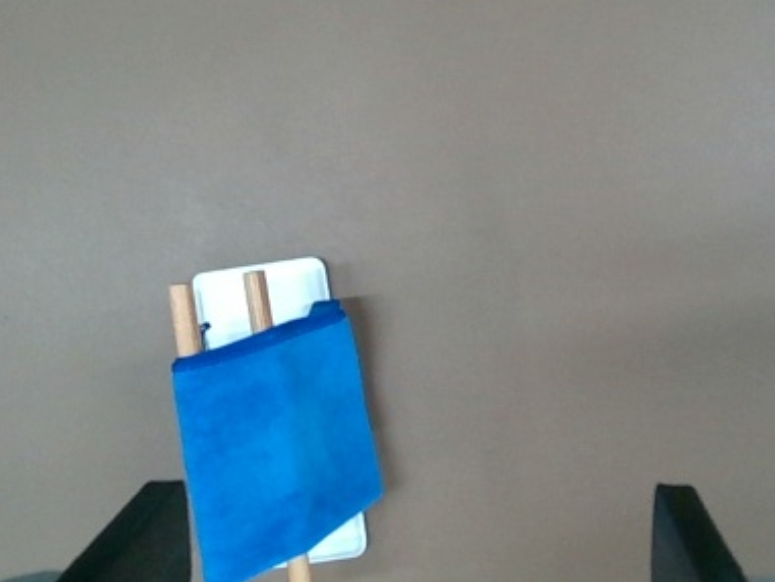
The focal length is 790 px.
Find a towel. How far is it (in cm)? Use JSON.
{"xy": [281, 460], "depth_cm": 52.2}
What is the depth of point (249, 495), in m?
0.508
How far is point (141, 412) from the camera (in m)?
0.631
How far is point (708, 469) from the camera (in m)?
0.633
